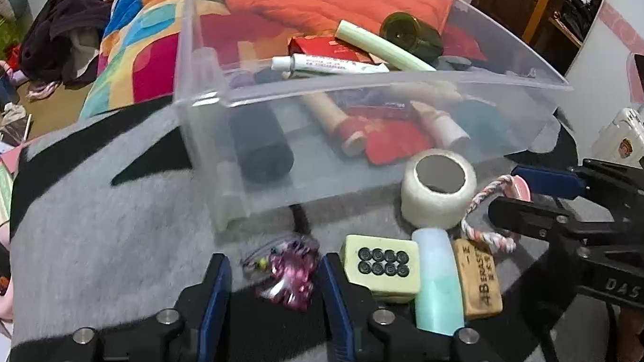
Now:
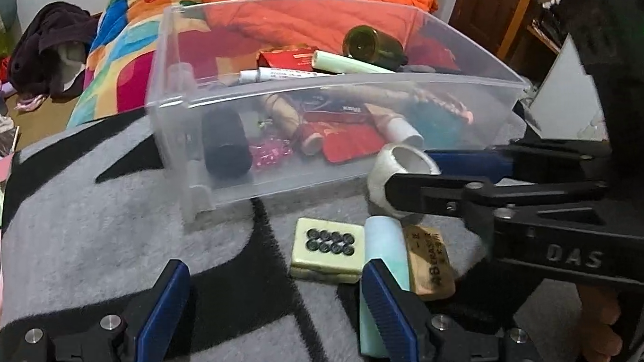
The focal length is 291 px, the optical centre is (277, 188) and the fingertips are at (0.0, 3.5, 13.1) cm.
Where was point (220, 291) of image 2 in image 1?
[259, 316]
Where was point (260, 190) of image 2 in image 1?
[299, 196]
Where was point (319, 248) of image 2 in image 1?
[372, 270]
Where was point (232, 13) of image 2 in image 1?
out of view
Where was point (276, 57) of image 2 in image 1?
[310, 43]
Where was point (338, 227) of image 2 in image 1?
[391, 244]
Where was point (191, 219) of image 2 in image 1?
[222, 228]
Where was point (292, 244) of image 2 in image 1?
[343, 265]
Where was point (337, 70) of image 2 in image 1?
[377, 59]
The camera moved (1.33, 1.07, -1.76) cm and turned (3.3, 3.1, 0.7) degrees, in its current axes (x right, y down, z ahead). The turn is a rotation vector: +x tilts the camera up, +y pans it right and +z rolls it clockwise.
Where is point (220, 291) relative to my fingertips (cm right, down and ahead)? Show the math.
Match in image 1: (259, 316)
Lens distortion: small
Corrected for the turn = (259, 316) rotated by (-3.3, -3.1, -0.7) degrees = (244, 338)
Parallax in y = 338 − 291 = 47 px
Pixels from centre = 338 − 188 = 150 px
Depth = (focal length × move down − pixels from centre × move ahead) / parallax = (291 × 1.07 − 150 × (-1.76)) / 47 = (311.37 − (-264)) / 47 = 575.37 / 47 = 12.2 cm
Right of the camera ≈ -2.5 cm
Down from the camera ≈ 4.6 cm
From the fingertips = (right, down, depth) − fingertips = (-2.5, 4.6, 12.2) − (0.0, 3.5, 13.1) = (-2.5, 1.1, -0.9) cm
Between the fingers? maybe
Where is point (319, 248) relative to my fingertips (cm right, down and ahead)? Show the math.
Match in image 1: (372, 270)
Lens distortion: too large to triangulate
Depth by eye ≈ 12.7 cm
Right of the camera = (x − centre x) × depth / focal length = (319 − 277) × 12.7 / 291 = 1.8 cm
Down from the camera = (y − centre y) × depth / focal length = (248 − 188) × 12.7 / 291 = 2.6 cm
From the fingertips = (right, down, depth) − fingertips = (1.8, 2.6, 12.7) − (0.0, 3.5, 13.1) = (1.8, -0.9, -0.4) cm
Between the fingers? yes
